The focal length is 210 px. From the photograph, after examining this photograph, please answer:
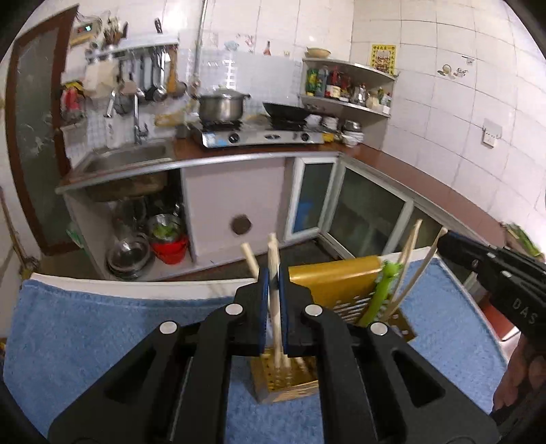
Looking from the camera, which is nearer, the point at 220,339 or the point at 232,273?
the point at 220,339

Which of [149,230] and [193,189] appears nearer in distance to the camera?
[193,189]

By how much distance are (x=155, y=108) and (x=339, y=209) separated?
4.452 ft

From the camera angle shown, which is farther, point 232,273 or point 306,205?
point 306,205

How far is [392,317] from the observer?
0.180 m

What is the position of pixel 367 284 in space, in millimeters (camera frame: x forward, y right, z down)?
(191, 97, 68)

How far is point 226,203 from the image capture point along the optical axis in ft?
3.601

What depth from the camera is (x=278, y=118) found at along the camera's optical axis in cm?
115.8

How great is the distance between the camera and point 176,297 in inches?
11.72

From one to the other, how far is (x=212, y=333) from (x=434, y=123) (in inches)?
65.55

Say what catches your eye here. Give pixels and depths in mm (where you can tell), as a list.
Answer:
- blue towel (102, 328)
- green utensil (379, 293): 190 mm
- gold perforated utensil holder (327, 283): 172 mm

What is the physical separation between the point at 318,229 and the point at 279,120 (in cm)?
81.3

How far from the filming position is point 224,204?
1.095 m

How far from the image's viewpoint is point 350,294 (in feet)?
0.629

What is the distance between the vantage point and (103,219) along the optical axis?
1.020 metres

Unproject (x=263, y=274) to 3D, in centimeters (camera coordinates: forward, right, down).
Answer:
(11.3, -0.5, 3.1)

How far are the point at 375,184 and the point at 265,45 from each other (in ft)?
3.999

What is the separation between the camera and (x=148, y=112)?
100.7cm
